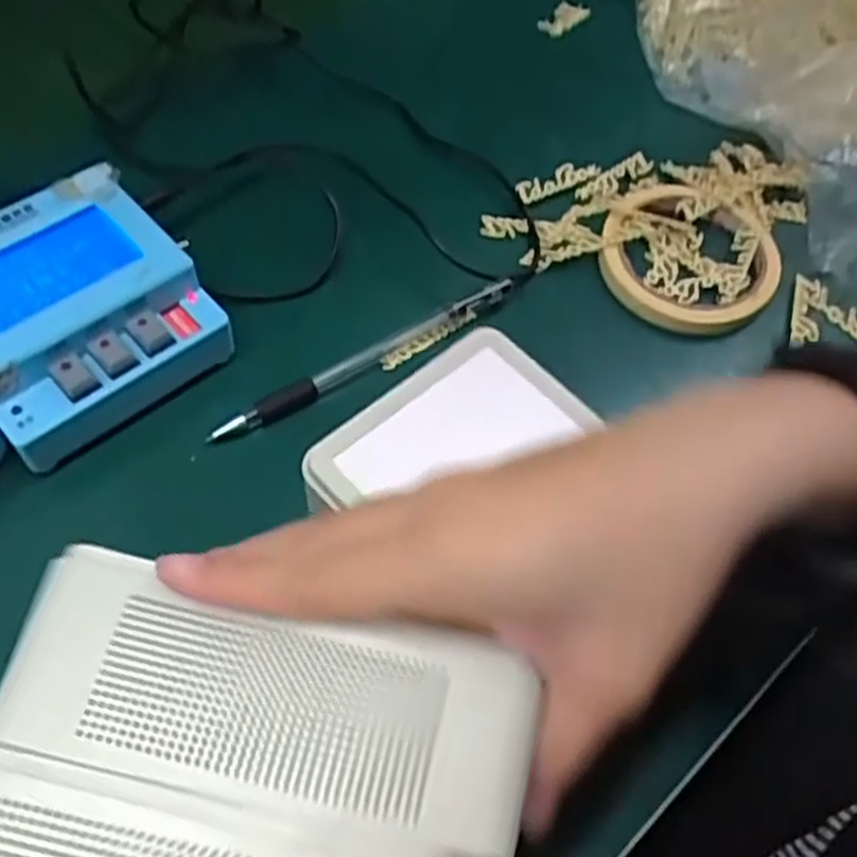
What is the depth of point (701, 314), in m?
0.426
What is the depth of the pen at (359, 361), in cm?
38.7
